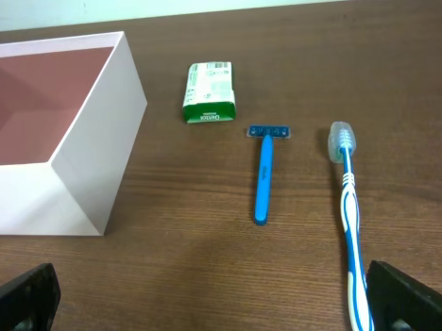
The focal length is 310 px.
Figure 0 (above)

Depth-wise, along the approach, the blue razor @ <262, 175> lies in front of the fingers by 16.9 centimeters.
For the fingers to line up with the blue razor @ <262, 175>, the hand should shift 4.9 centimeters to the right.
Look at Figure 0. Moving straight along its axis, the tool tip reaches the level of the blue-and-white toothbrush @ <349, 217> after 12.3 centimeters.
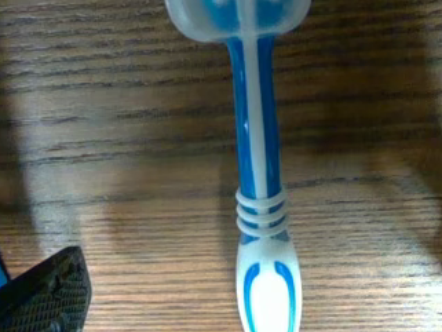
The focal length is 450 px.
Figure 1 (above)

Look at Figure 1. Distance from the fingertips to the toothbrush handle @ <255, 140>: 4.0 centimeters.
